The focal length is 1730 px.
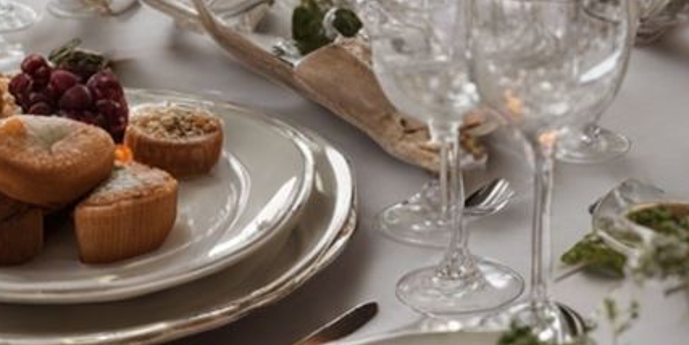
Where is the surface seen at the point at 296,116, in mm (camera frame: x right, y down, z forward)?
(-43, -49, 1525)

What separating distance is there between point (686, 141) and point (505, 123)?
1.46ft

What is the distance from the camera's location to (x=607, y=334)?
1.14 m

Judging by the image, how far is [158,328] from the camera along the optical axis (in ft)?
3.75

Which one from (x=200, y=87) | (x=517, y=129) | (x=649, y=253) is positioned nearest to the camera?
(x=649, y=253)

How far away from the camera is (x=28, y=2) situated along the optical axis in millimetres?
1823

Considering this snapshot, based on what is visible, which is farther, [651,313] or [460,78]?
[460,78]

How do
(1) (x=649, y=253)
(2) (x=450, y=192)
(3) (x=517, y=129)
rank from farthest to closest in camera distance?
(2) (x=450, y=192), (3) (x=517, y=129), (1) (x=649, y=253)

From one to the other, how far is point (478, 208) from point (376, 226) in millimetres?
83

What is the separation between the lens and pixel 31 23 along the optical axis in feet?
5.75

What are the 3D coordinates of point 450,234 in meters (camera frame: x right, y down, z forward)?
(0.08, 0.04, 1.24)

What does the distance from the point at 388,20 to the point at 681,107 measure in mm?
362

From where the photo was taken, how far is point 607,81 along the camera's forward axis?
104cm

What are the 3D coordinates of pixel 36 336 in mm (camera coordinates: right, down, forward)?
(-205, 109, 1151)

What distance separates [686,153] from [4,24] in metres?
0.71

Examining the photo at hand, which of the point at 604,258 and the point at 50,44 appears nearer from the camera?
the point at 604,258

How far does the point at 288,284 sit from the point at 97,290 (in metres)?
0.13

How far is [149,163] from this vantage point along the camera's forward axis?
1364 millimetres

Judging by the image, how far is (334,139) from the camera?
4.86ft

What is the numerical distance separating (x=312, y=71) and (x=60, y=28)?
389 mm

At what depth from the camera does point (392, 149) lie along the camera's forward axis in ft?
4.62

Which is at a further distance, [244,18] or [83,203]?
[244,18]

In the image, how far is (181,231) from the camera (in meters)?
1.29
